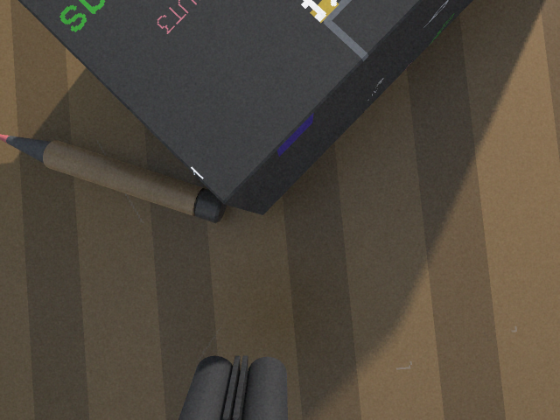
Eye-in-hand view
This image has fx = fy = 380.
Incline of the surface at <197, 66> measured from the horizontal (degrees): 0
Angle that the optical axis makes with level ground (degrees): 86
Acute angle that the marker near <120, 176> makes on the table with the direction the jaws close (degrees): 17
